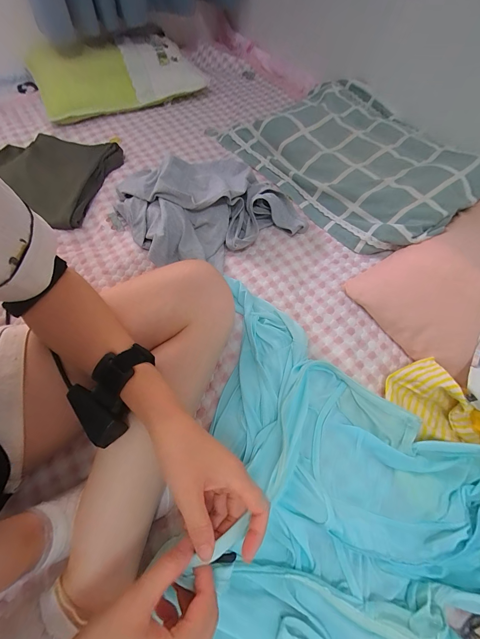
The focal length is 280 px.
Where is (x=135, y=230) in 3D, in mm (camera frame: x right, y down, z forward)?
(-190, -162, 505)

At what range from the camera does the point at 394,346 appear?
1.432 ft

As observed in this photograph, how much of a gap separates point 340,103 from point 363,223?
34.1cm

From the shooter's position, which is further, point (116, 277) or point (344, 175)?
point (344, 175)

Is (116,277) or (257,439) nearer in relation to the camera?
(257,439)

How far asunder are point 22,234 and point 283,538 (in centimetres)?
40.8

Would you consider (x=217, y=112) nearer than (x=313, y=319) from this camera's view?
No

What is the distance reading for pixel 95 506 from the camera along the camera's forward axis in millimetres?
295

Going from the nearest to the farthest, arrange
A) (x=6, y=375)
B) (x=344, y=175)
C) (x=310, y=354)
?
(x=6, y=375)
(x=310, y=354)
(x=344, y=175)

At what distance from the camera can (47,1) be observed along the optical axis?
2.004ft

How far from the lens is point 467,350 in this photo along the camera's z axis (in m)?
0.371

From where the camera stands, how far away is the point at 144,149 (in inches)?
25.67

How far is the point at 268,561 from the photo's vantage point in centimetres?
30.7

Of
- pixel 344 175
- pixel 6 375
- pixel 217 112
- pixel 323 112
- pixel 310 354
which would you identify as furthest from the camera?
pixel 217 112

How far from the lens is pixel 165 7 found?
741 millimetres

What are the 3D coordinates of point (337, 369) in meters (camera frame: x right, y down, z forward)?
(0.138, 0.072, 0.397)

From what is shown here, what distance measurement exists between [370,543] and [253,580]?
135 mm

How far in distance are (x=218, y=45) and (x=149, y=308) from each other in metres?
0.917

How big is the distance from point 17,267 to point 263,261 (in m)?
0.361

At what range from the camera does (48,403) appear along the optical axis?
1.176ft

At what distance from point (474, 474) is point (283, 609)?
271mm

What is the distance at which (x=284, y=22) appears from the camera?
54.5 cm

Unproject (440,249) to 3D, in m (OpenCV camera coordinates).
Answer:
(0.321, -0.111, 0.446)
